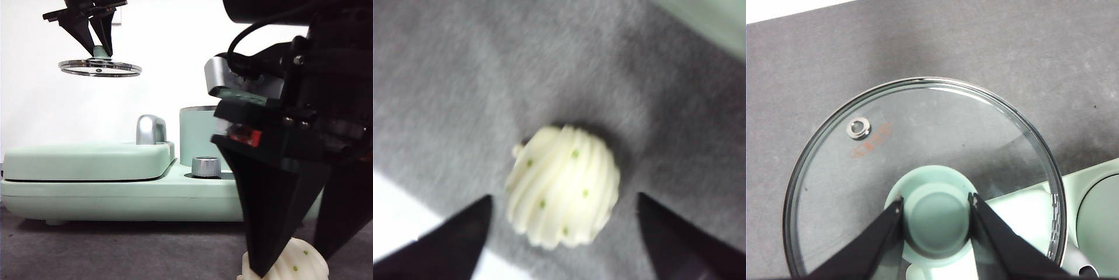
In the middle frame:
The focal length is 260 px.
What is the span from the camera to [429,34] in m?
0.137

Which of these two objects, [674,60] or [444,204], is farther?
[444,204]

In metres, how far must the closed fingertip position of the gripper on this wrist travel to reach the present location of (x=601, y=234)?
0.035

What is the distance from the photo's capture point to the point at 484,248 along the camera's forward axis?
0.368 ft

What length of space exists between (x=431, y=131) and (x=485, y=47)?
0.054m

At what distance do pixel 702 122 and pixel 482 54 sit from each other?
0.376 ft

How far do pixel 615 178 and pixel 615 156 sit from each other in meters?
0.018

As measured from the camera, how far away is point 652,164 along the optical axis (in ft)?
0.439

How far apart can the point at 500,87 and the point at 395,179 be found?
82mm

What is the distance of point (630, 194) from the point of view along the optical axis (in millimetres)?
138

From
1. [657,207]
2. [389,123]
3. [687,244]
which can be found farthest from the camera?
[389,123]

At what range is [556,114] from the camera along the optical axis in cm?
13.6

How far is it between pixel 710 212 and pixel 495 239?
116 mm

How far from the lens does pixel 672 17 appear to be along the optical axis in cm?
12.3

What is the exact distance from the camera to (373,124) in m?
0.148

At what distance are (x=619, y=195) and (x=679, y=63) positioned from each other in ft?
0.234

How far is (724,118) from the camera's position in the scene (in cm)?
12.7

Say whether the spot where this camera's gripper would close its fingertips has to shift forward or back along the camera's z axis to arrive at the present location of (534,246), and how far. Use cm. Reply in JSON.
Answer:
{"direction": "forward", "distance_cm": 2.4}

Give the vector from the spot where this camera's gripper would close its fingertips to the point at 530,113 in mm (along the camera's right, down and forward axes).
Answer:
(-19, -43, 14)

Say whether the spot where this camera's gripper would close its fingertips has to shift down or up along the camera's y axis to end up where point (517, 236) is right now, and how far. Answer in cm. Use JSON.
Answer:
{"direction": "down", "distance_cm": 2.5}

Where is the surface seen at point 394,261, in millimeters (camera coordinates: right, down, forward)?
(-46, 33, 71)

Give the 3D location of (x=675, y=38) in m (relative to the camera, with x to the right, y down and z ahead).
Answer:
(0.052, -0.047, 0.124)

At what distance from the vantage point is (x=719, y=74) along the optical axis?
4.89 inches

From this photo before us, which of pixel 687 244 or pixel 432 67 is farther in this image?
pixel 432 67

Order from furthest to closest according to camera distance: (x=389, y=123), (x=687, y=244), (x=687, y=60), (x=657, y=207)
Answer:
(x=389, y=123), (x=687, y=60), (x=657, y=207), (x=687, y=244)

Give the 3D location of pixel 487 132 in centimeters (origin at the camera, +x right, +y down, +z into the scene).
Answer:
(-4.1, -0.3, 14.1)
